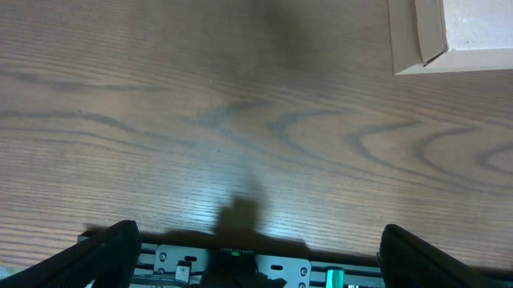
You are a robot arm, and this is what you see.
lateral correction for the tan cardboard box near [451, 34]: right
TCP advance needed to reach the tan cardboard box near [451, 34]: 220 millimetres
the tan cardboard box near [451, 34] vert. offset from the gripper's centerline, wrist cam: 57 millimetres up
